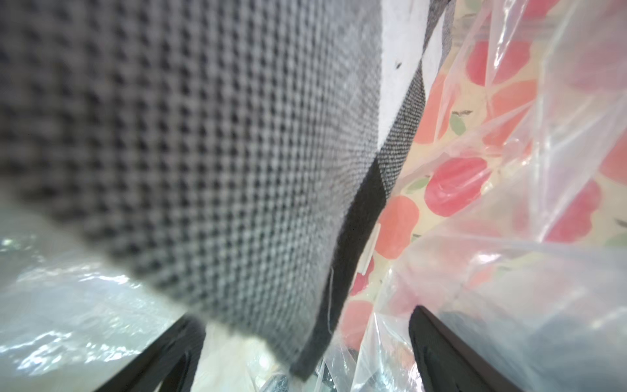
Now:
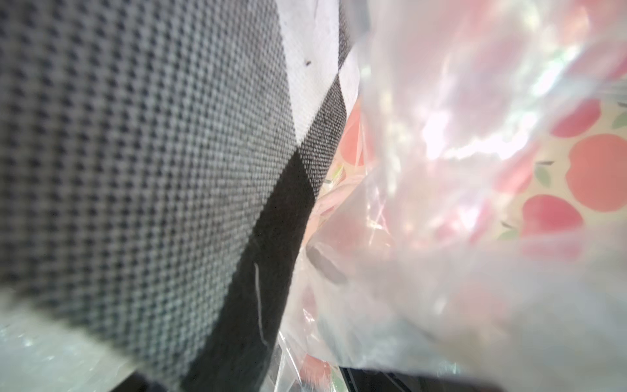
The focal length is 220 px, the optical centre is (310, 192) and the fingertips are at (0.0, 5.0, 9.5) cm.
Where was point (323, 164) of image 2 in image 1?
[397, 165]
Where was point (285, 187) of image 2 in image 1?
[363, 194]
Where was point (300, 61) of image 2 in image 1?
[392, 66]
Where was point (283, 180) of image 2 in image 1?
[362, 188]
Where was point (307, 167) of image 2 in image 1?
[383, 171]
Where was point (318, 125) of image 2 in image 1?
[398, 125]
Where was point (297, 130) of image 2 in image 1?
[380, 136]
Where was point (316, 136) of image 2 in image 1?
[395, 136]
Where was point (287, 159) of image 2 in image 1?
[368, 168]
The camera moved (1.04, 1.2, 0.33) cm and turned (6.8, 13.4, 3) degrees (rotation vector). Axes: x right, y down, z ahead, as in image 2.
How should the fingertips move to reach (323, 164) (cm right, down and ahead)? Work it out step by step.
In image 1: (397, 165)
Lens distortion: small
Without the rotation = (397, 165) rotated by (-6.8, -13.4, -3) degrees = (340, 189)
Parallax in y = 189 - 164 = 25 px
Pixels from centre = 189 - 192 = -3 px
Depth = (focal length * move down - pixels from centre * move ahead) / parallax = (220 * 1.2 - (-3) * 0.33) / 25 = (264 - (-0.99)) / 25 = 264.99 / 25 = 10.6 cm
Right of the camera = (x - centre x) * depth / focal length = (323 - 310) * 10.6 / 220 = 0.6 cm
Down from the camera = (y - centre y) * depth / focal length = (164 - 192) * 10.6 / 220 = -1.3 cm
From the fingertips = (right, down, depth) - fingertips = (0.6, -1.3, 10.6) - (0.0, 5.0, 9.5) = (0.6, -6.3, 1.1) cm
Between the fingers? no
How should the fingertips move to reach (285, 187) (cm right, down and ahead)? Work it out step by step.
In image 1: (363, 194)
Lens distortion: small
Without the rotation = (363, 194) rotated by (-6.8, -13.4, -3) degrees = (311, 219)
Parallax in y = 219 - 187 = 32 px
Pixels from centre = 219 - 192 = 27 px
Depth = (focal length * move down - pixels from centre * move ahead) / parallax = (220 * 1.2 - 27 * 0.33) / 32 = (264 - 8.91) / 32 = 255.09 / 32 = 8.0 cm
Right of the camera = (x - centre x) * depth / focal length = (285 - 310) * 8.0 / 220 = -0.9 cm
Down from the camera = (y - centre y) * depth / focal length = (187 - 192) * 8.0 / 220 = -0.2 cm
From the fingertips = (right, down, depth) - fingertips = (-0.9, -0.2, 8.0) - (0.0, 5.0, 9.5) = (-0.9, -5.2, -1.5) cm
Between the fingers? no
